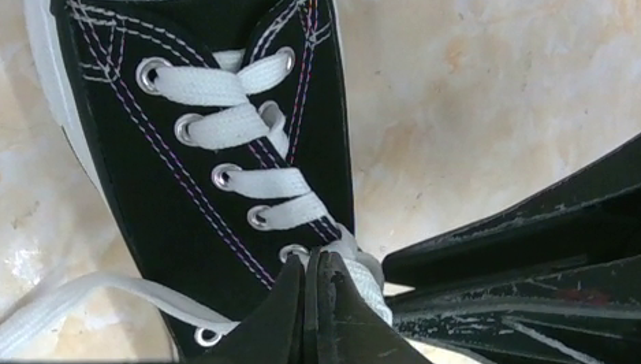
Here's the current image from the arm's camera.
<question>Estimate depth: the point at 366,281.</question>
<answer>About 6.7 inches.</answer>
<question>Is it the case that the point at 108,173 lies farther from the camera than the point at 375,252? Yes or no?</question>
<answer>No.</answer>
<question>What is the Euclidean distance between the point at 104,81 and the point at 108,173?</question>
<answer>About 1.0 inches.</answer>
